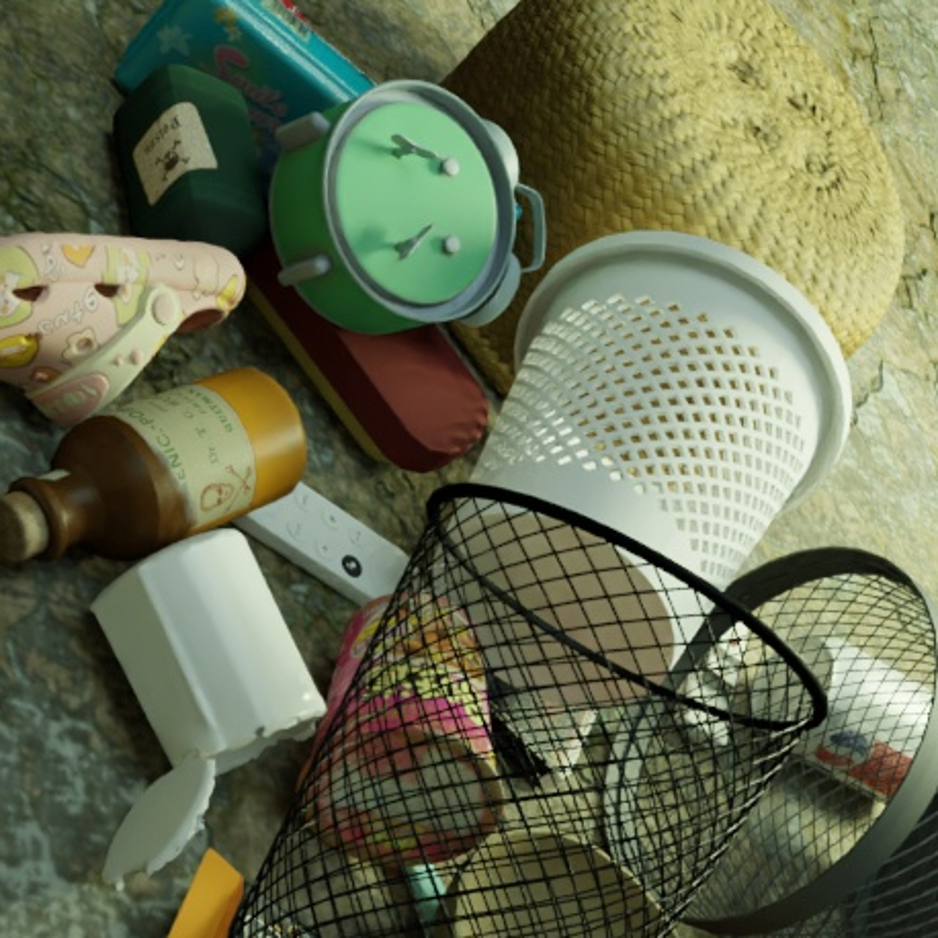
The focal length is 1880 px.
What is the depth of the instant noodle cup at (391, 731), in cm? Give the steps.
Edge pixels: (406, 593), (406, 869)
True size ≈ 13.4 cm
Size in pixels = 869 - 593 = 276 px
Distance = focal length * true size / size in pixels = 1880 * 13.4 / 276 = 91.3 cm
